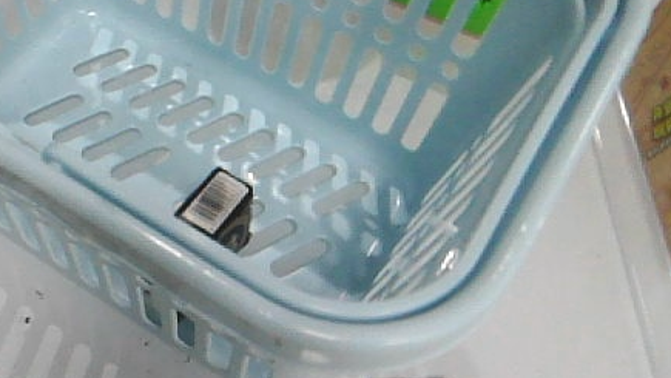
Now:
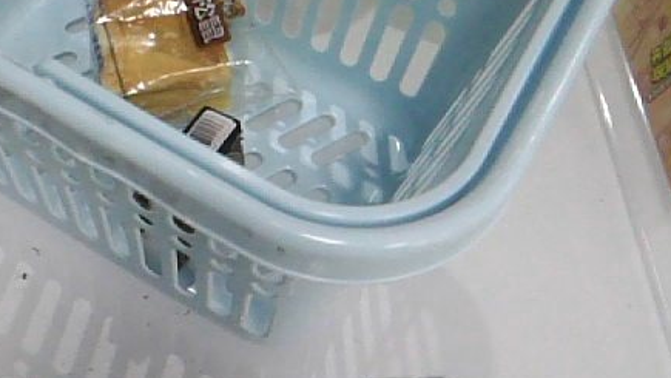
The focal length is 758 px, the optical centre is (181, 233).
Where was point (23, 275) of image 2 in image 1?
[26, 319]
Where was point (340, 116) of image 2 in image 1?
[341, 165]
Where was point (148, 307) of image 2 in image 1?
[148, 355]
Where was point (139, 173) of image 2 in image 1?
[143, 261]
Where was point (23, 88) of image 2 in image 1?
[32, 173]
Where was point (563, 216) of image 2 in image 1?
[560, 272]
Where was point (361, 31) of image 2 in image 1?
[365, 84]
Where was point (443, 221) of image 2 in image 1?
[437, 320]
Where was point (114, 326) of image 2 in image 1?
[114, 373]
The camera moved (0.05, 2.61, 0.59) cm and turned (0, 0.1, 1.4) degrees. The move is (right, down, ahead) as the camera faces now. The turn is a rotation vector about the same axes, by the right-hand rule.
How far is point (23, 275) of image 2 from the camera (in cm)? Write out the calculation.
In image 1: (26, 319)
Lens distortion: small
With the camera's turn undone = (26, 319) rotated by (0, -0.1, -1.4) degrees = (27, 323)
Parallax in y = 323 - 275 = 48 px
Pixels from centre = 323 - 233 = 90 px
Depth = (focal length * move down - pixels from centre * move ahead) / parallax = (758 * 2.61 - 90 * 0.59) / 48 = (1978.38 - 53.1) / 48 = 1925.28 / 48 = 40.1 cm
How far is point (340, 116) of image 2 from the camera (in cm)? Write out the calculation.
In image 1: (341, 165)
Lens distortion: small
With the camera's turn undone = (341, 165) rotated by (0, -0.1, -1.4) degrees = (338, 161)
Parallax in y = 161 - 116 = 45 px
Pixels from centre = 161 - 233 = -72 px
Depth = (focal length * move down - pixels from centre * move ahead) / parallax = (758 * 2.61 - (-72) * 0.59) / 45 = (1978.38 - (-42.48)) / 45 = 2020.86 / 45 = 44.9 cm
